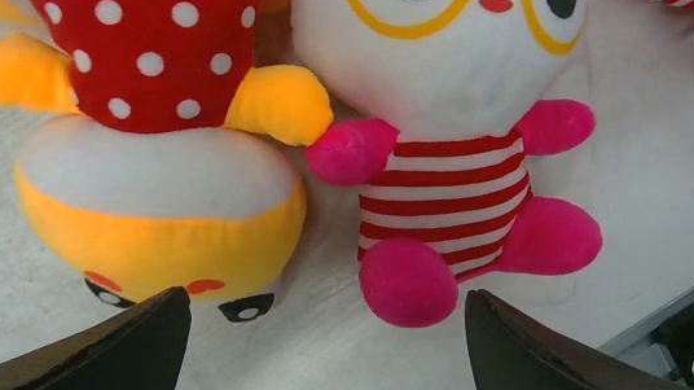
Would the red dotted dress at (x=150, y=4) be to the left of the fingers in this picture?

yes

Would advancing the gripper 10 centimeters along its pointing direction leave the fingertips short of the point level with the red dotted dress at (x=150, y=4)?

no

